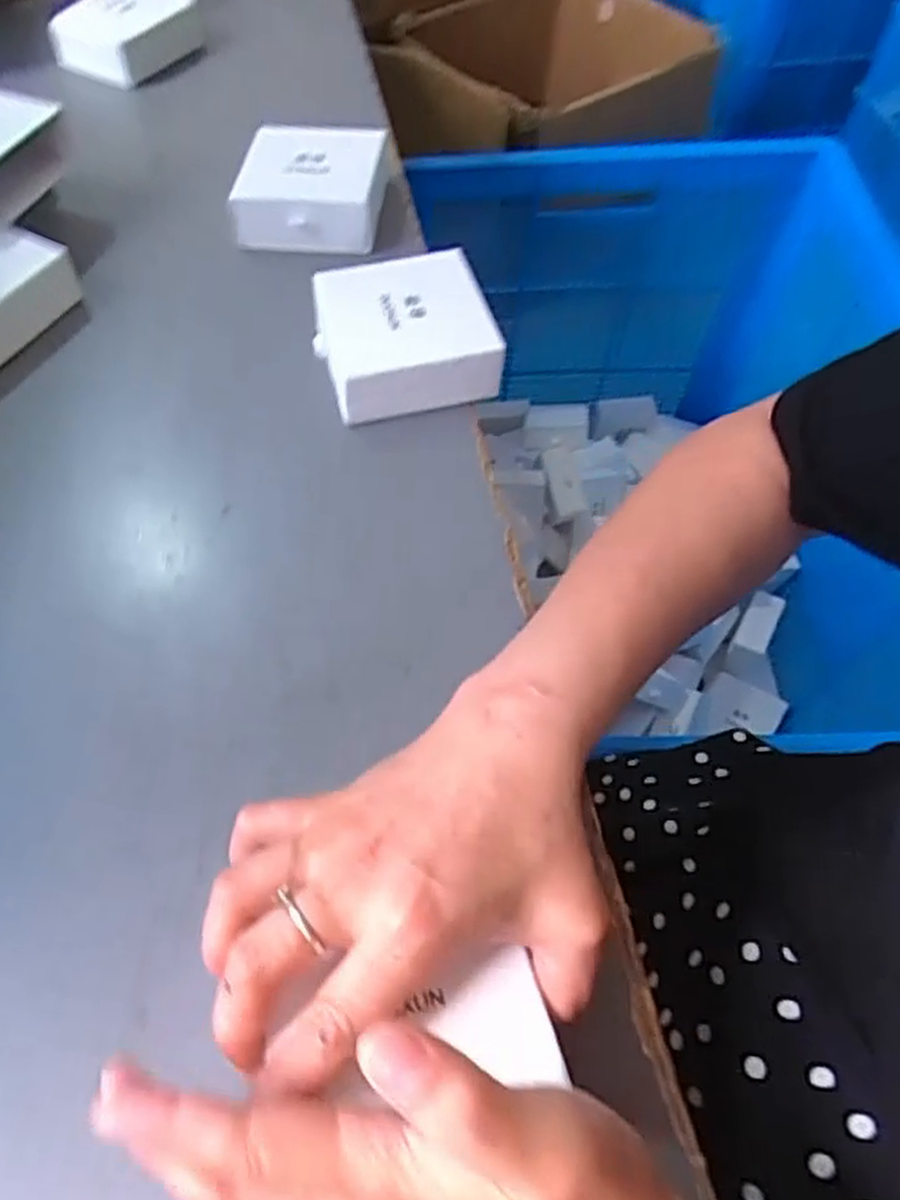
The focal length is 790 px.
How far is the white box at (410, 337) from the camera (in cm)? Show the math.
Endpoints: (315, 353), (494, 319)
Physical span ≈ 10.7 cm
Span in the image = √((494 − 315)² + (353 − 319)²) = 182 px
Distance from the camera = focal length × physical span ÷ span in the image = 790 × 10.7 ÷ 182 = 46.4 cm
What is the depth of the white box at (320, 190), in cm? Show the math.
Endpoints: (230, 190), (385, 190)
Physical span ≈ 10.9 cm
Span in the image = 385 − 230 = 155 px
Distance from the camera = focal length × physical span ÷ span in the image = 790 × 10.9 ÷ 155 = 55.6 cm
